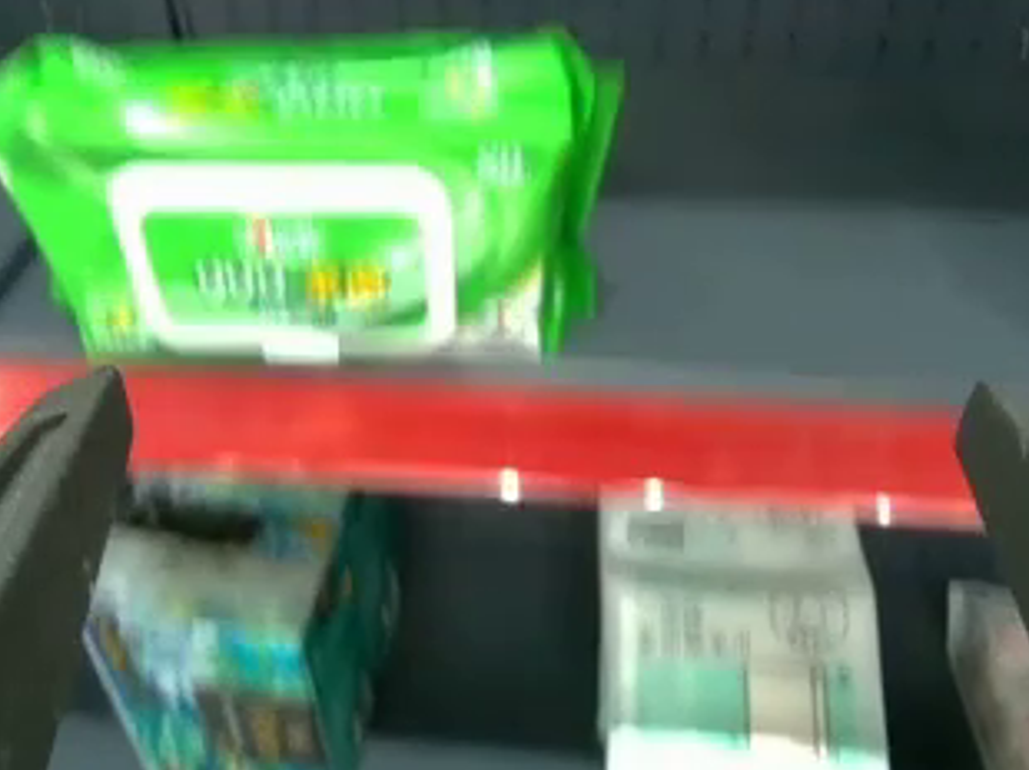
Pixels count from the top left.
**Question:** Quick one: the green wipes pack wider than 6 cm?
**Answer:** yes

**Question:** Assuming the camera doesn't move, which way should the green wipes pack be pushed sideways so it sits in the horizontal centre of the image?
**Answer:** right

